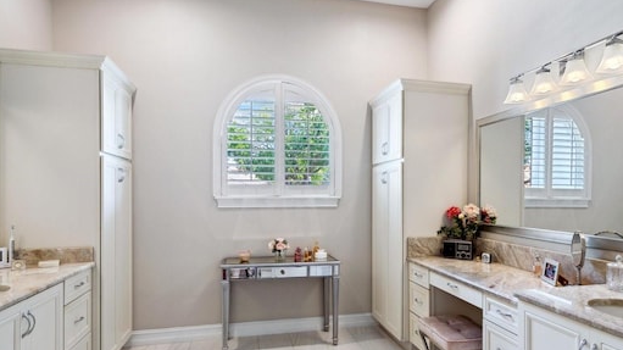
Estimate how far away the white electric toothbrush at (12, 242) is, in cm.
247.7
